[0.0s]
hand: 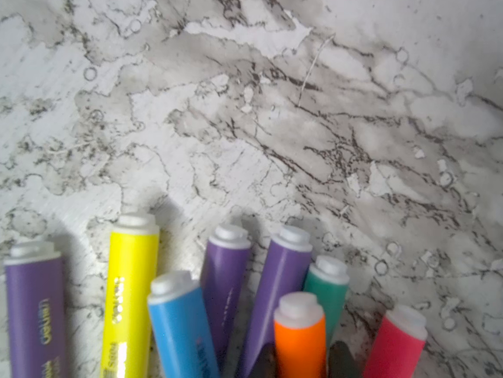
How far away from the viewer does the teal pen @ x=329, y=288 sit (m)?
about 0.095 m
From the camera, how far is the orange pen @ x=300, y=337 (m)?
about 0.079 m
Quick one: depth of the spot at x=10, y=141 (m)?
about 0.136 m
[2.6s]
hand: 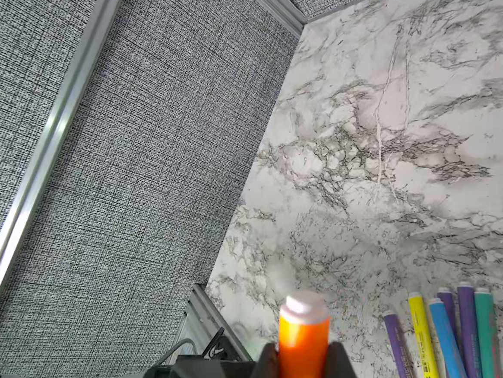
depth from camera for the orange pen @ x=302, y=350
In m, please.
about 0.079 m
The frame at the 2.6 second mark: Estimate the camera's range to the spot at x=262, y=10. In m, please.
about 0.791 m
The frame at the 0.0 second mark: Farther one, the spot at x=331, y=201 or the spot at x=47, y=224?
the spot at x=47, y=224
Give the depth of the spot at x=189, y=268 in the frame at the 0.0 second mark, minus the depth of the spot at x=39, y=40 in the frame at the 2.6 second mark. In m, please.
-0.507 m
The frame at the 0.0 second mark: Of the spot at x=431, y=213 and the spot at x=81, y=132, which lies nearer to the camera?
the spot at x=431, y=213
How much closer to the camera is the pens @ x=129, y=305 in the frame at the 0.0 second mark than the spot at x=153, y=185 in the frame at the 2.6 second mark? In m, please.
0.638 m
